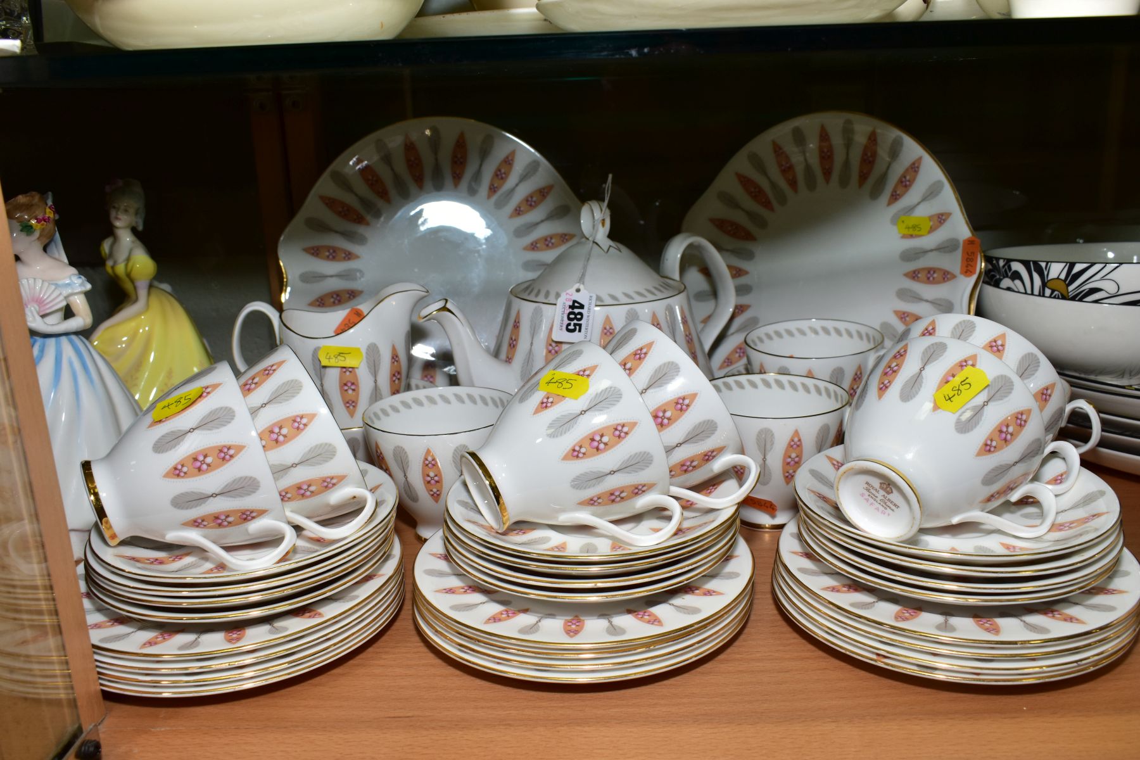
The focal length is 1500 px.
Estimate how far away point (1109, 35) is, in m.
0.838
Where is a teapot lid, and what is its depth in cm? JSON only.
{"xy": [598, 269], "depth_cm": 103.4}
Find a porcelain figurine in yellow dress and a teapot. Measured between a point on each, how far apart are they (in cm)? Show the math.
Porcelain figurine in yellow dress: pixel (146, 310), depth ≈ 108.5 cm
Teapot: pixel (611, 306), depth ≈ 101.1 cm
Offset across the image ≈ 33.5 cm
Depth offset = 108.5 - 101.1 = 7.4 cm
Distance = √(offset across the image² + depth offset²) = √(33.5² + 7.4²) = 34.3 cm
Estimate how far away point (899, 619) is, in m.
0.854
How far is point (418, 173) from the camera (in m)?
1.152
